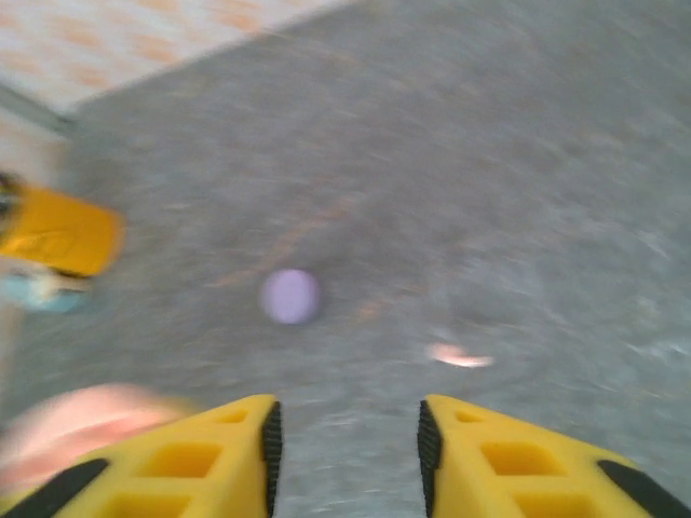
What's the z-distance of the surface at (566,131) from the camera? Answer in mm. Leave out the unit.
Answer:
321
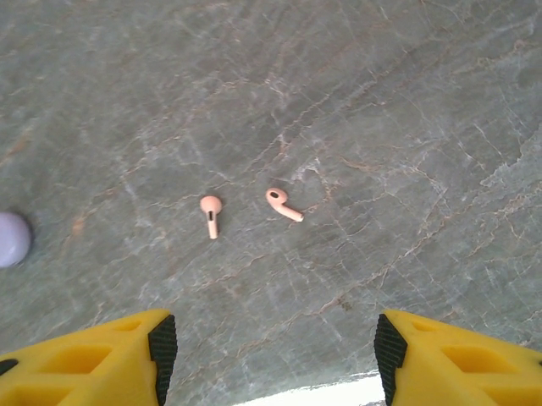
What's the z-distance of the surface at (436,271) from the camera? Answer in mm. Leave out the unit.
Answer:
222
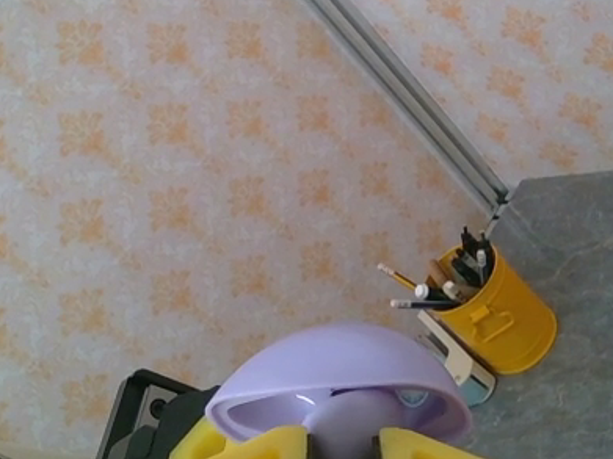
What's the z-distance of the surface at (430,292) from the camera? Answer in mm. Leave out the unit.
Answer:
605
